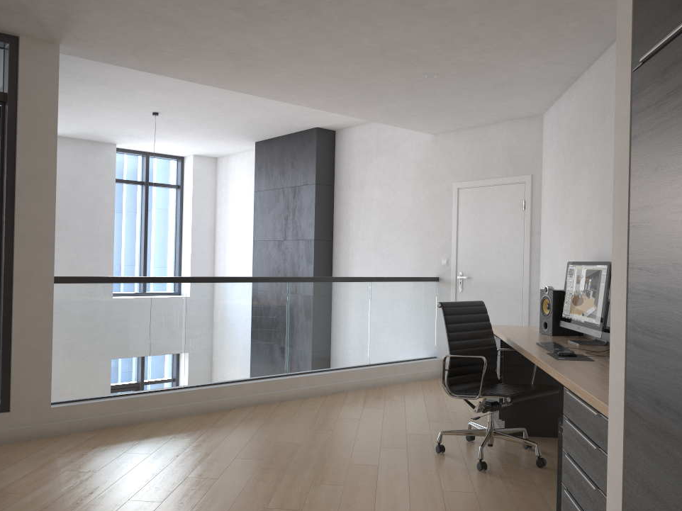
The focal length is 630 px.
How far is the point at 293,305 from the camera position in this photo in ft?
18.8

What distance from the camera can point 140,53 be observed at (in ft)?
14.8

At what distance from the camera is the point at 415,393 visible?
19.7 ft

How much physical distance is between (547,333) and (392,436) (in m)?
1.35

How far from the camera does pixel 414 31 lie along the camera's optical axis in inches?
155

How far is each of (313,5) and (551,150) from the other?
117 inches

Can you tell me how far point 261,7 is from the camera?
143 inches

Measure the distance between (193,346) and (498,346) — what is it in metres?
2.41

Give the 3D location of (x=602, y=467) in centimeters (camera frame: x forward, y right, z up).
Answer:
(230, 96, -78)

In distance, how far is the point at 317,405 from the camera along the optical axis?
17.9 feet

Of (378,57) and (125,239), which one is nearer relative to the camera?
(378,57)

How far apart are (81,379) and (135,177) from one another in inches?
257

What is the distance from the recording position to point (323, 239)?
8322 millimetres

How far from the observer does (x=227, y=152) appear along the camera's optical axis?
34.0ft

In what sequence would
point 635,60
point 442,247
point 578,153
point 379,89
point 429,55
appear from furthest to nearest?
point 442,247, point 379,89, point 578,153, point 429,55, point 635,60

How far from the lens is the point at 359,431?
4.60m

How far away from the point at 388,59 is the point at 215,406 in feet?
9.92

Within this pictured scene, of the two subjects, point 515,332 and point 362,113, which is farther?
point 362,113

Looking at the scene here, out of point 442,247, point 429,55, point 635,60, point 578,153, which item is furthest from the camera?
point 442,247

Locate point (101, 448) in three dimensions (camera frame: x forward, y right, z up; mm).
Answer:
(4080, -1558, -1252)

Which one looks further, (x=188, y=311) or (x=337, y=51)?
(x=188, y=311)

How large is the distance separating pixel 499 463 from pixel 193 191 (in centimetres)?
793

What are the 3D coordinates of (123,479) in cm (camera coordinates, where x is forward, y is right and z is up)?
(352, -122, -126)
